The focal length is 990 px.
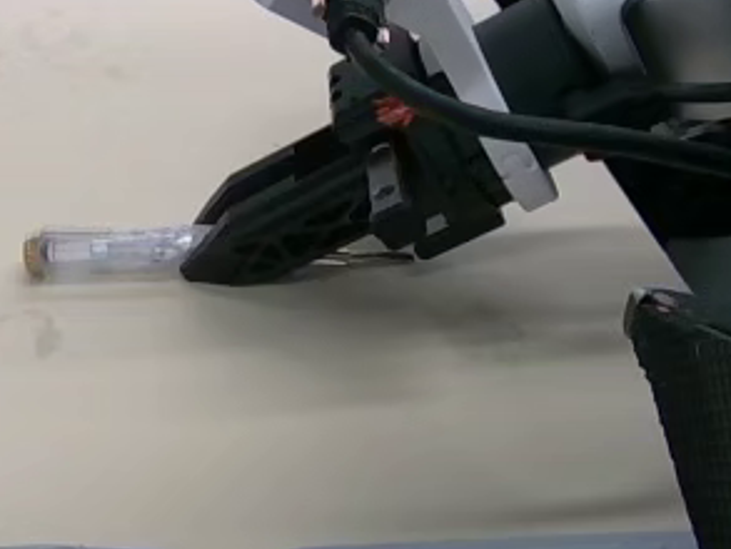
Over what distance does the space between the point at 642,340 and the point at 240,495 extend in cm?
17.2

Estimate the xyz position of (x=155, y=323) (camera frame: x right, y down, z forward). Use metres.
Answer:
(-0.068, 0.016, 0.312)

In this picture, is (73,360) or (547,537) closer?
(547,537)

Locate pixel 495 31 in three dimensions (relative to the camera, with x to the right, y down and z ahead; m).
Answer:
(0.036, -0.071, 0.290)

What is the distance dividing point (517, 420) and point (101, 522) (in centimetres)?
11.8

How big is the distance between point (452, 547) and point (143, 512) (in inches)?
3.19

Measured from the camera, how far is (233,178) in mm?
330

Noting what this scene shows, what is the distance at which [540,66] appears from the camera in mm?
285

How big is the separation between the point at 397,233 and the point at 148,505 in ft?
0.345

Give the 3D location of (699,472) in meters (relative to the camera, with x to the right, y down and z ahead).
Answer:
(0.030, 0.018, 0.096)

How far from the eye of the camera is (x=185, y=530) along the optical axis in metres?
0.250

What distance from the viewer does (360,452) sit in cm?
27.3

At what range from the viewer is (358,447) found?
0.898 feet

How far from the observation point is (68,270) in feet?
1.077

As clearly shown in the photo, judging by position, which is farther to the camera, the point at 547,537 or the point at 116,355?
the point at 116,355

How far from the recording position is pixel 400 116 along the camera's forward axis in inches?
11.26

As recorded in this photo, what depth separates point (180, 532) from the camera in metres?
0.249

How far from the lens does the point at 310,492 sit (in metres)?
0.262

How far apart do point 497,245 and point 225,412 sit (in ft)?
0.375

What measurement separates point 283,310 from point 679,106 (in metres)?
0.131
